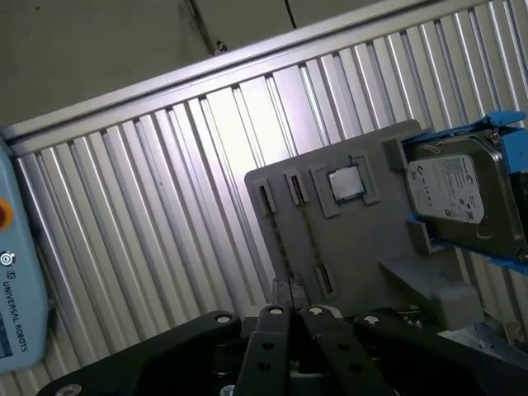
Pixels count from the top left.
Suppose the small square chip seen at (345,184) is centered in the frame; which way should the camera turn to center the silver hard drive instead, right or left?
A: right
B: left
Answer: A: right
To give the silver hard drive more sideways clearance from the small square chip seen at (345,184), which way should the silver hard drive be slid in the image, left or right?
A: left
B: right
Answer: B: right
